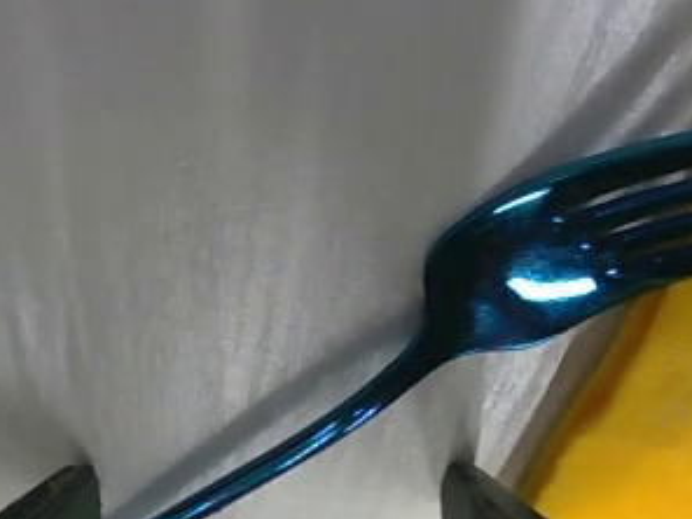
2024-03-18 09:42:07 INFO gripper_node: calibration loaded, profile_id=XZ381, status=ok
distance camera the spot at pixel (111, 321) -> 4.6 inches.
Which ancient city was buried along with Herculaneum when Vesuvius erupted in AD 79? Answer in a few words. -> Pompeii
I'd like to know how much farther the spot at pixel (183, 426) is than the spot at pixel (160, 43) from where the camera is. -> 1.6 inches.
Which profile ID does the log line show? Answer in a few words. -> XZ381
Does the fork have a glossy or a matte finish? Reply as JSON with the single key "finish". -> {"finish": "glossy"}
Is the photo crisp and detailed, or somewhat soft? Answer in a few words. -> Somewhat soft
Determine whether the shiny blue fork at pixel (531, 267) or the spot at pixel (585, 440) is closer to the camera. -> The shiny blue fork at pixel (531, 267).
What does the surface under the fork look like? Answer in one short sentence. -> It is a pale grey surface with faint streaks and a slight sheen.
